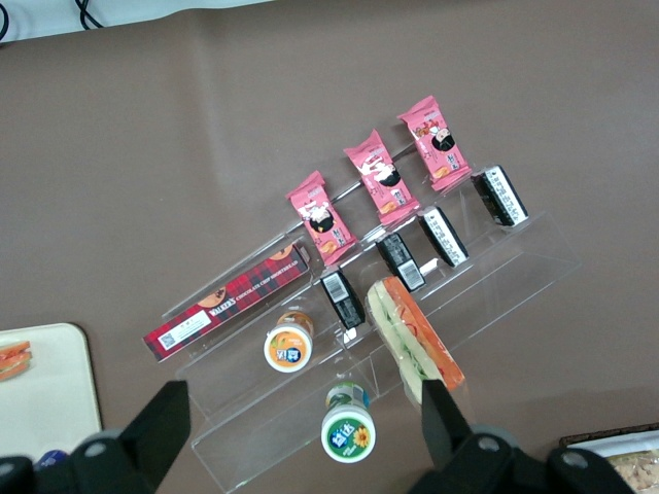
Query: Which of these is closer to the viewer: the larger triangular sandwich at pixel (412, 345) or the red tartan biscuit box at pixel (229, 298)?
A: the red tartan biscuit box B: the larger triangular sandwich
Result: B
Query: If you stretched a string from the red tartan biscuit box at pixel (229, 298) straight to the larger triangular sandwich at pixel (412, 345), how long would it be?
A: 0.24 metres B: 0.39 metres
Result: A
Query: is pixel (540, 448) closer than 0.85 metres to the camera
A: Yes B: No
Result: A
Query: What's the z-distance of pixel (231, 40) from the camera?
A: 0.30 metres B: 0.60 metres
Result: B
